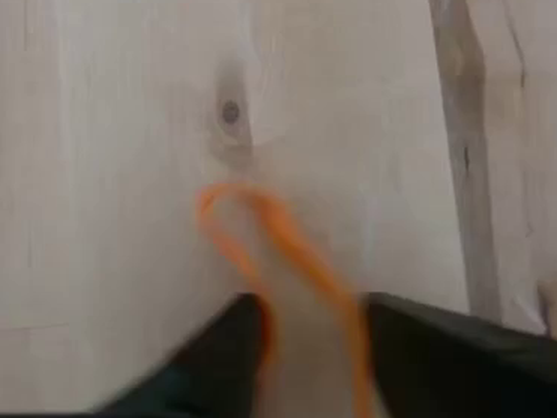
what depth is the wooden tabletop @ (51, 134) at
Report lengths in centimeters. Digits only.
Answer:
10.6
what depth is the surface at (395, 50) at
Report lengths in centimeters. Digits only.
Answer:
11.2
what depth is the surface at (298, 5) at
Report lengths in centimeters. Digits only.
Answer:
11.2
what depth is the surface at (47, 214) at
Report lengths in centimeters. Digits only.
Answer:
10.4
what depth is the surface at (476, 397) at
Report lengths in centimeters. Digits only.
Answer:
6.3
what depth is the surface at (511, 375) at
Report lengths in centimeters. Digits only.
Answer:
6.5
